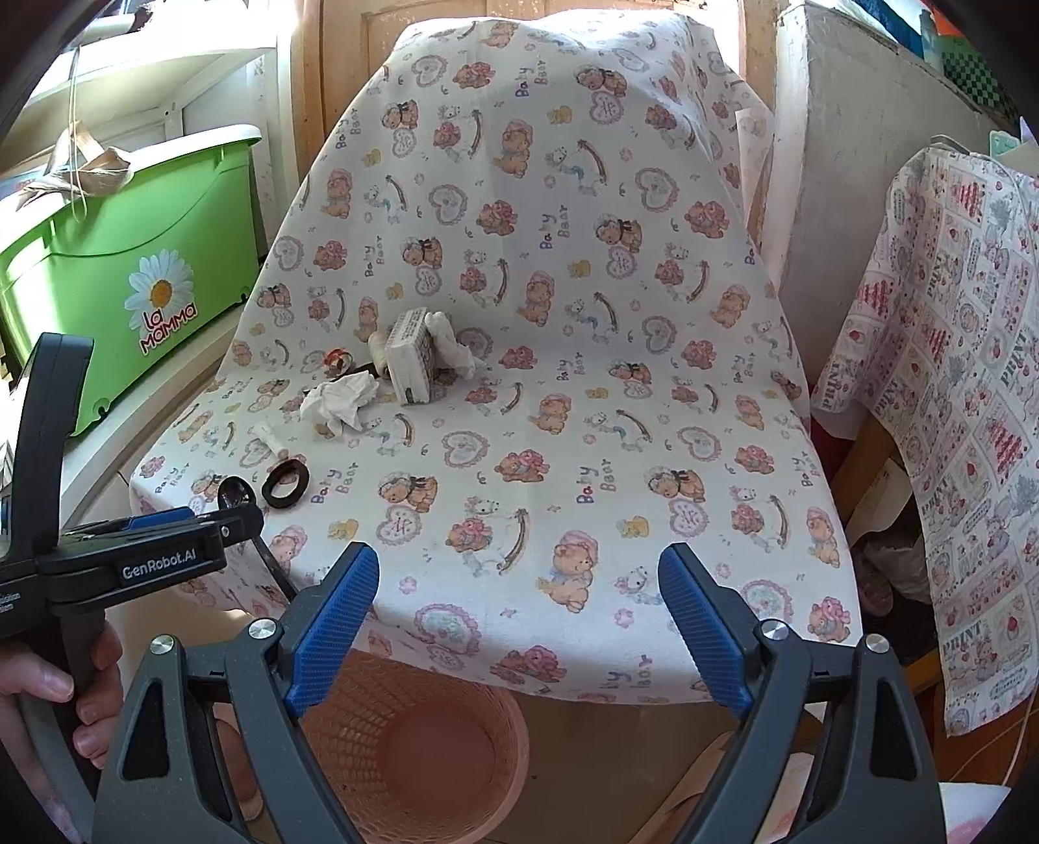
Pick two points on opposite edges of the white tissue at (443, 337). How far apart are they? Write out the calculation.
Actual span ≈ 6.3 cm
Edge pixels: (427, 313), (472, 378)
Span in pixels = √((472 − 427)² + (378 − 313)²) = 79 px
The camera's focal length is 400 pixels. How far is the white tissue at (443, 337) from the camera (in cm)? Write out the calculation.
Distance from the camera = focal length × actual span ÷ span in pixels = 400 × 6.3 ÷ 79 = 31.9 cm
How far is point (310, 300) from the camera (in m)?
0.34
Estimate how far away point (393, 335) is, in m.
0.28
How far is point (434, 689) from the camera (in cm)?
43.5
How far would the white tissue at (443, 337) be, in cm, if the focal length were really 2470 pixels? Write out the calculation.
Distance from the camera = focal length × actual span ÷ span in pixels = 2470 × 6.3 ÷ 79 = 197.0 cm
